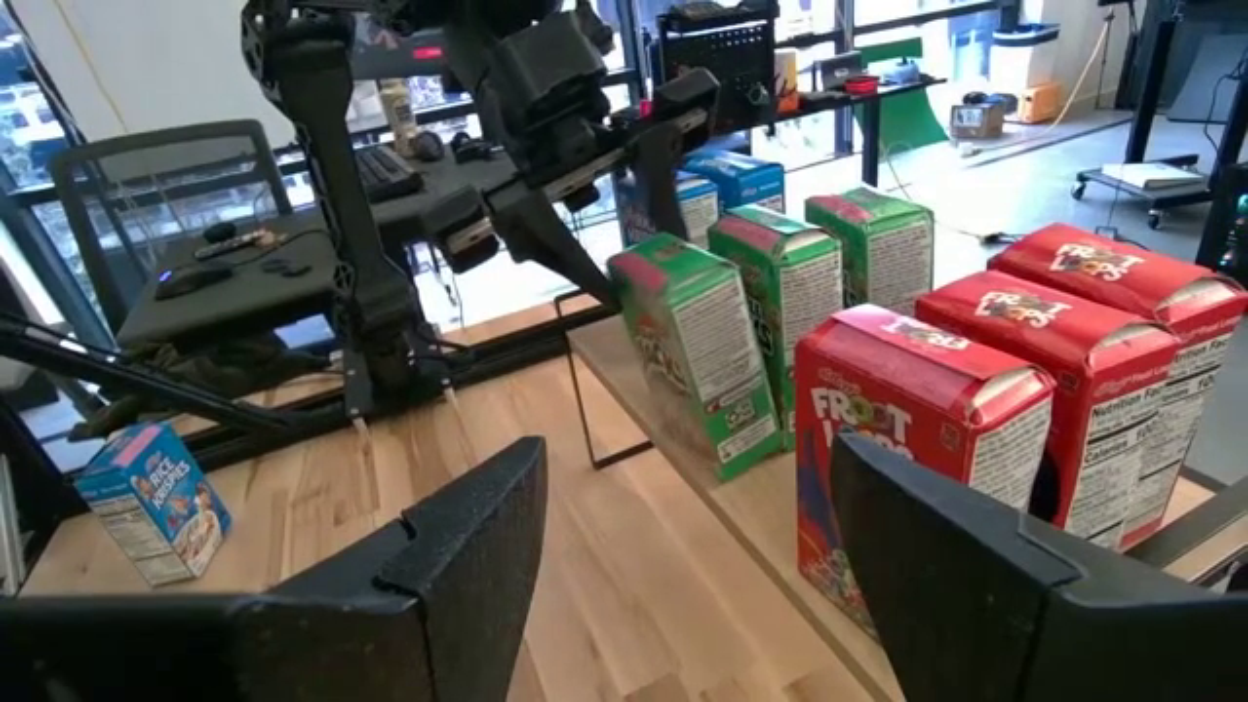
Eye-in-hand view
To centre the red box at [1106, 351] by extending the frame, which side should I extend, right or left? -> right
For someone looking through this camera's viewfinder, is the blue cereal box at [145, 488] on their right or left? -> left
